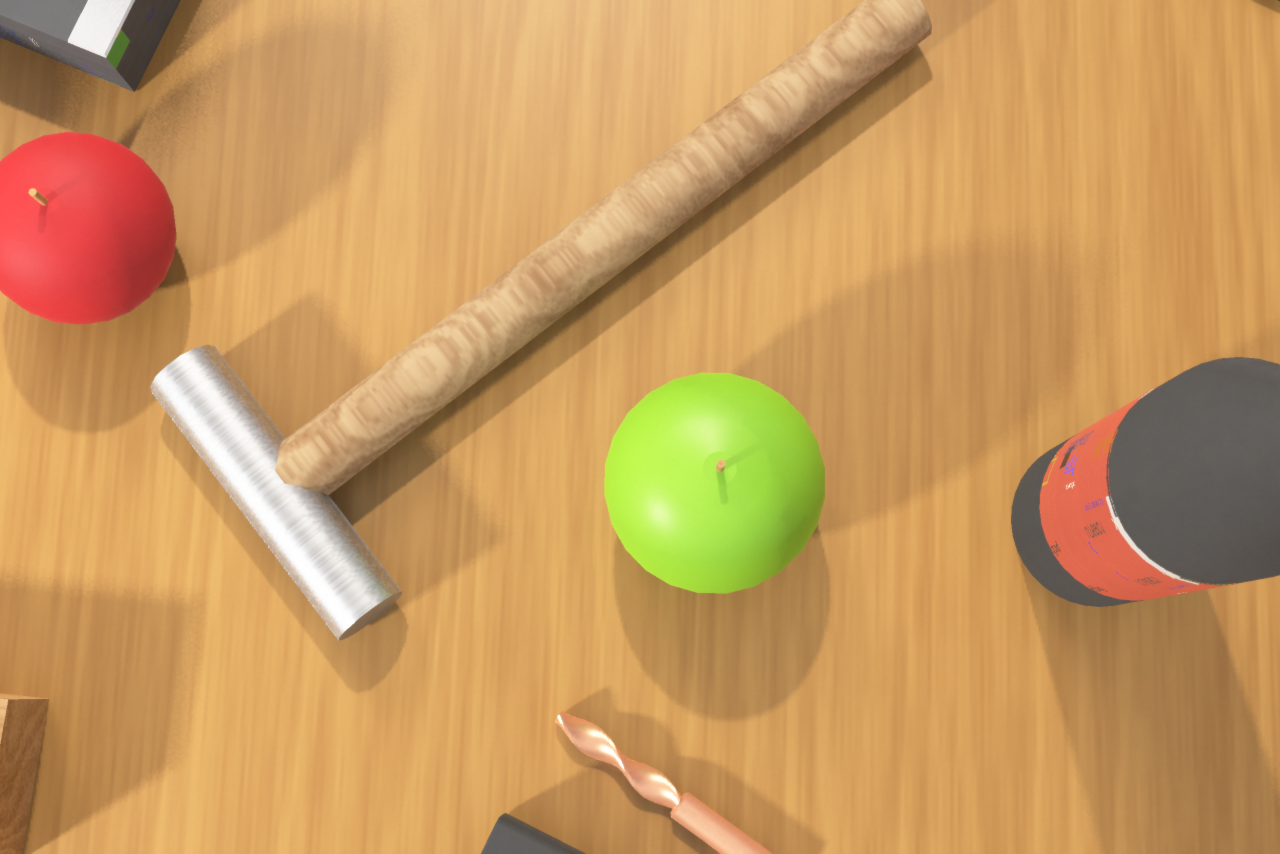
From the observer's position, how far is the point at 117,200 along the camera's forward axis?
51.5 cm

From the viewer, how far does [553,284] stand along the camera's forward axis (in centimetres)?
54.1

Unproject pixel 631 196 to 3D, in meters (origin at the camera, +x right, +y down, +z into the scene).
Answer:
(-0.003, -0.081, 0.546)

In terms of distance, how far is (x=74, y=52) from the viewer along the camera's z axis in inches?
21.92

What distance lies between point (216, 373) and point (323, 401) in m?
0.040

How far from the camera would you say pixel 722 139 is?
54.9 cm

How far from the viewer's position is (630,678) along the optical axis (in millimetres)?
543

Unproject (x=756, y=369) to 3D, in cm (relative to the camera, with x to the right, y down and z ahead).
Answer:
(4.2, -2.1, 56.2)

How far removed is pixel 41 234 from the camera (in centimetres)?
50.7

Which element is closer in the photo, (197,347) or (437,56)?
(197,347)

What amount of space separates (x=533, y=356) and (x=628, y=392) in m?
0.037

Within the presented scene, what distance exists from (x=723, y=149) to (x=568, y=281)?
7.2cm

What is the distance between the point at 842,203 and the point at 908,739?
0.194 meters

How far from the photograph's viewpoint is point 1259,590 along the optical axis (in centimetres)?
54.9

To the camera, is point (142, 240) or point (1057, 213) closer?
point (142, 240)

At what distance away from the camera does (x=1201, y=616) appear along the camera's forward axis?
54.7cm

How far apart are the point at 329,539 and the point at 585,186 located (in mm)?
159

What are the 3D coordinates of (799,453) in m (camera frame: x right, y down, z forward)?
(0.051, 0.008, 0.498)

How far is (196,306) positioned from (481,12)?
0.152m

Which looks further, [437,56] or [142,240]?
[437,56]

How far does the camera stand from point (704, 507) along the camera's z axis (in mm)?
486
